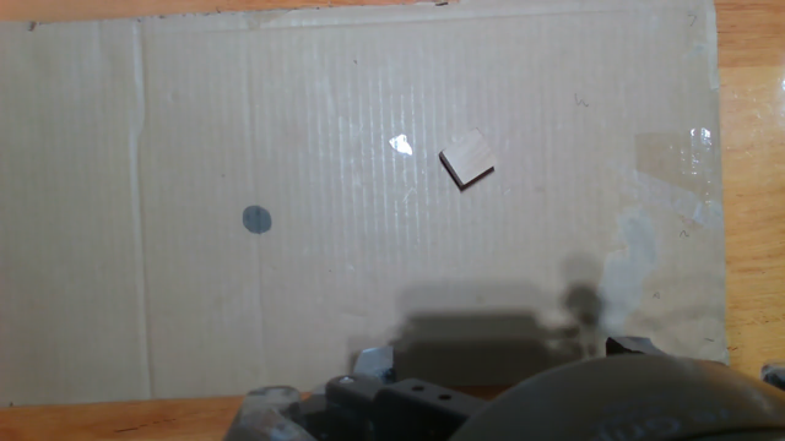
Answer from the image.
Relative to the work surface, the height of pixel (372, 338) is 0.0 centimetres.
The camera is 41.9 centimetres above the work surface.
